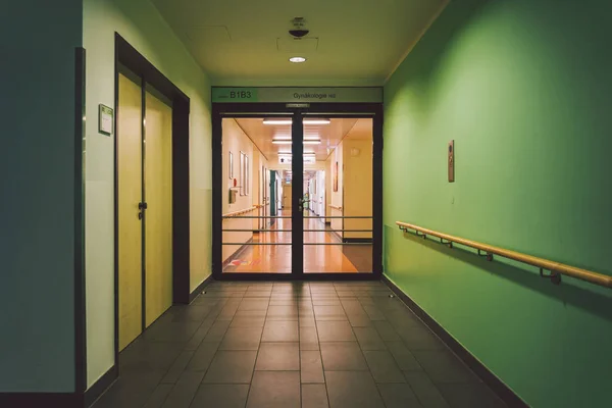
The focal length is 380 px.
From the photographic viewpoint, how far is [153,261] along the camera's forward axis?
3.76 m

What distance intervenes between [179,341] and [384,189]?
3544 mm

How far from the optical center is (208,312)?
4082 millimetres

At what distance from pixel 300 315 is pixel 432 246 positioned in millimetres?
1503

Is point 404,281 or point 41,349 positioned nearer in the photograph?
point 41,349

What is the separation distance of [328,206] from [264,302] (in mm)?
11065

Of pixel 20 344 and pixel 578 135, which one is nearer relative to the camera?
pixel 578 135

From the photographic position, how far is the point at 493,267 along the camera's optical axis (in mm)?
2473

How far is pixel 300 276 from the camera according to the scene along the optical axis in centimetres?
567

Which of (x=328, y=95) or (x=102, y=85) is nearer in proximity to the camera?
(x=102, y=85)

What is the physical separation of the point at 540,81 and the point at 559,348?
1340mm

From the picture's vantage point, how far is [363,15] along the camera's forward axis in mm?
3545

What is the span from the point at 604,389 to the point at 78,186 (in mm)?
2715

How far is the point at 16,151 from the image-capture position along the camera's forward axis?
2.17 meters

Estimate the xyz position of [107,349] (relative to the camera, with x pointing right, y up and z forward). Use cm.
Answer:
(-129, -94, 248)

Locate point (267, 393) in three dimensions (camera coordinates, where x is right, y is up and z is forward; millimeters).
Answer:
(-239, -1181, 2389)

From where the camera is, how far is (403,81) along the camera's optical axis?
15.0 ft

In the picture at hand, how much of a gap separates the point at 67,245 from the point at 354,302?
3146 millimetres

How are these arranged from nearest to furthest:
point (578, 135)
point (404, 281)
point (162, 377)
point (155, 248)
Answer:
point (578, 135) < point (162, 377) < point (155, 248) < point (404, 281)

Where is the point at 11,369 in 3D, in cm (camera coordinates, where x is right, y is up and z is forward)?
(-168, -94, 218)

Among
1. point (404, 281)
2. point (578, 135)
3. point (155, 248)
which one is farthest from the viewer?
point (404, 281)

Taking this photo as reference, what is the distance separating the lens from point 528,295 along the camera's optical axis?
2086mm
